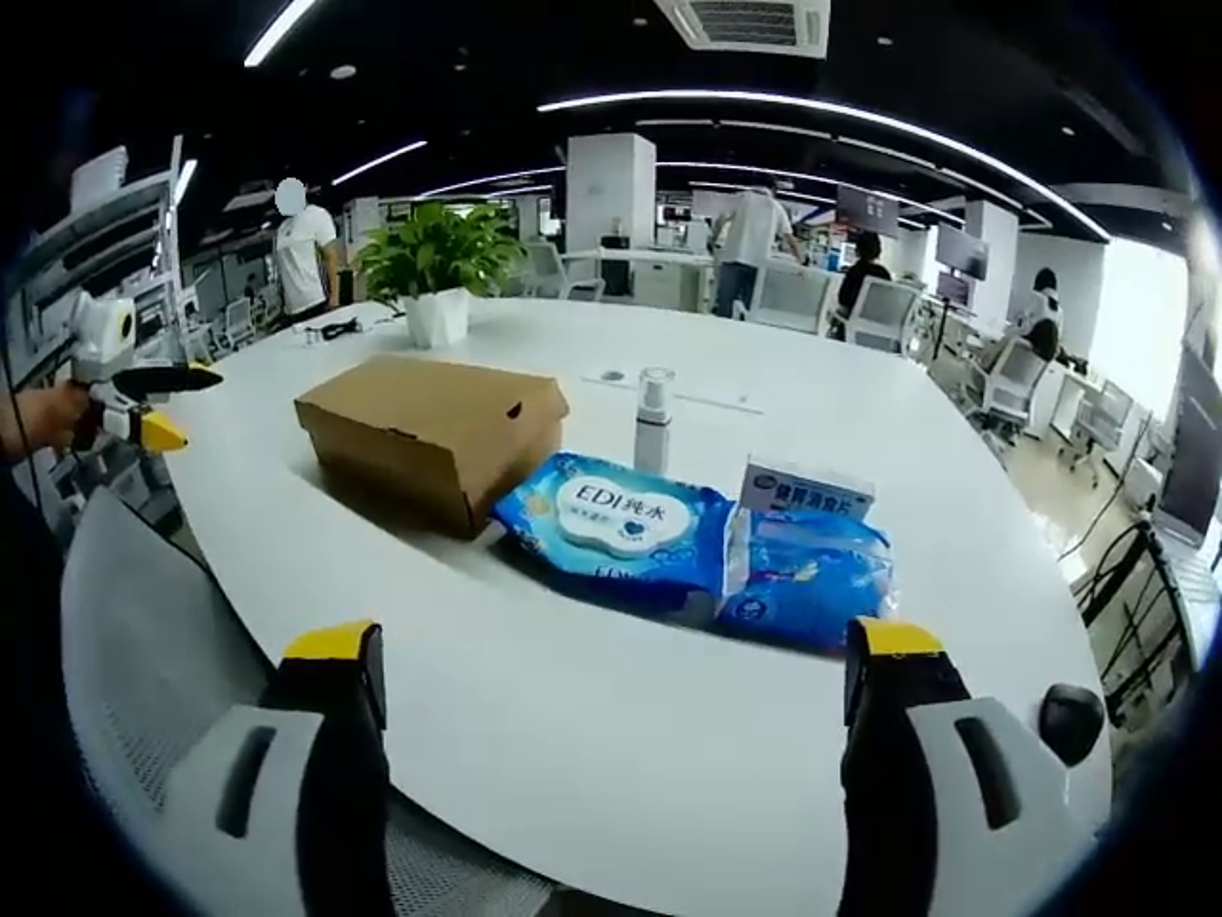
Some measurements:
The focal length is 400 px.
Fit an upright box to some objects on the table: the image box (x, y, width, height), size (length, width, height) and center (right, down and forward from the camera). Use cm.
blue wet wipes pack: [493, 453, 240, 156]; [17.7, 11.1, 3.8]; [0.6, 6.0, 31.8] cm

